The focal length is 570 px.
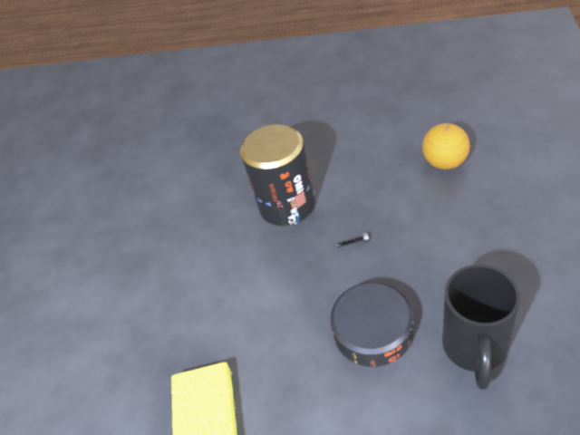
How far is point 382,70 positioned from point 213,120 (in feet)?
0.917

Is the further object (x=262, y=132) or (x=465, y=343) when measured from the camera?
(x=262, y=132)

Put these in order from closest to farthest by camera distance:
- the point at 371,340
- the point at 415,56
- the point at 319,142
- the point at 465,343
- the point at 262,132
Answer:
the point at 465,343, the point at 371,340, the point at 262,132, the point at 319,142, the point at 415,56

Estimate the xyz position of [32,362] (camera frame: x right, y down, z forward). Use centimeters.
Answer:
(-28.8, 16.2, 65.7)

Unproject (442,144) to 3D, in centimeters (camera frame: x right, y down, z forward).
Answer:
(19.0, -9.1, 69.9)

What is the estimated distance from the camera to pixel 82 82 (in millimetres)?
1019

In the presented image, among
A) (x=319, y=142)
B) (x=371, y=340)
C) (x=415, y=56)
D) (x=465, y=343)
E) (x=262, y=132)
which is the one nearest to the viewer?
(x=465, y=343)

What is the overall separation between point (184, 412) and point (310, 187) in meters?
0.297

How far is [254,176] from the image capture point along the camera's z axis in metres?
0.662

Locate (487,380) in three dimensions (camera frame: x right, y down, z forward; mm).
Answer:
(172, 142, 487)

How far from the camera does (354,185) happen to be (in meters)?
0.747

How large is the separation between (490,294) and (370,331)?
0.125 metres

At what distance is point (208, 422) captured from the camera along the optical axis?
0.546 metres

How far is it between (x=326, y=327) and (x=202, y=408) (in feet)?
0.500

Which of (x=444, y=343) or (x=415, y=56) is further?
(x=415, y=56)

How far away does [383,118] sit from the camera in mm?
824

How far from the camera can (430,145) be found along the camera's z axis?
70.9cm

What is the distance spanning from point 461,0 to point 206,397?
213.3cm

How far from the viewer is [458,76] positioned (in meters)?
0.858

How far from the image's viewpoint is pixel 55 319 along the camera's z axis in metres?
0.690

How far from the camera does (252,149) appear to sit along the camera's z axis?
2.165ft

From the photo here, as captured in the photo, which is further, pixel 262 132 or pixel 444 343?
pixel 262 132

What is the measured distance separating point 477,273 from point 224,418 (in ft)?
0.911
